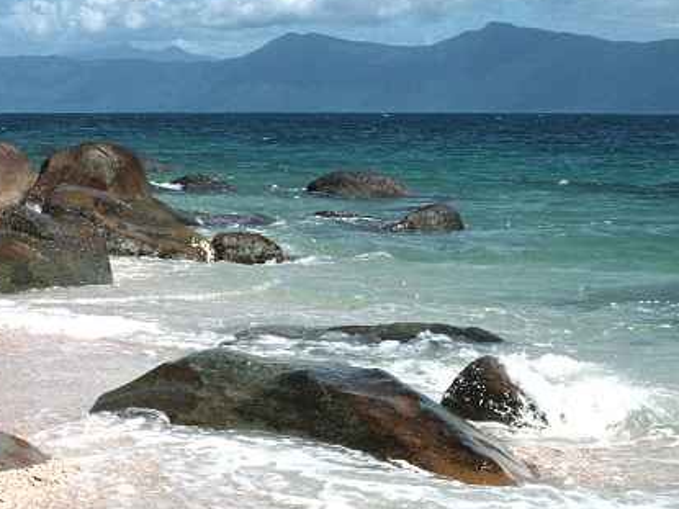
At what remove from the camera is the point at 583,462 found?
30.0ft

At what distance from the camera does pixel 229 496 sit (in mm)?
7538

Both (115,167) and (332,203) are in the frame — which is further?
(332,203)

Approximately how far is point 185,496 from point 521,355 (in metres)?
5.21

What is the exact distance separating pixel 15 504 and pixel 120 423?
6.62 ft

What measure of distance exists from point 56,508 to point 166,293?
9.64m

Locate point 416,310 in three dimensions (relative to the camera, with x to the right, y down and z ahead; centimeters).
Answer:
(82, 60, 1648)

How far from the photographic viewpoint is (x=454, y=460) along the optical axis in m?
8.35

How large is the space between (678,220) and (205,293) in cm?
1590

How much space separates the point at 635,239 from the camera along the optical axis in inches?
1017

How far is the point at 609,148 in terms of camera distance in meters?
72.4

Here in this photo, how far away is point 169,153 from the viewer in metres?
62.7

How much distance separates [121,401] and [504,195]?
1173 inches

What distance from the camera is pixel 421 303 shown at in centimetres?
1716

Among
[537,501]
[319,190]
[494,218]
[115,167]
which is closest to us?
[537,501]

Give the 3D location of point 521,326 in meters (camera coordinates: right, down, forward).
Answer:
(1.83, 0.74, 15.60)

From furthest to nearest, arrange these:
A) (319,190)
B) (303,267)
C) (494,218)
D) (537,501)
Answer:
(319,190)
(494,218)
(303,267)
(537,501)

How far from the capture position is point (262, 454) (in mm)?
8442

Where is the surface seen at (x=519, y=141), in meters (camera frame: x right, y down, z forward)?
(9.43, -5.98, 81.64)

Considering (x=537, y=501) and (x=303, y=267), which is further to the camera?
(x=303, y=267)

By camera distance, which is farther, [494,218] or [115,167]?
[494,218]

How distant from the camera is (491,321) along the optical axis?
1587 cm

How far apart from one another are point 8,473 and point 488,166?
154 feet
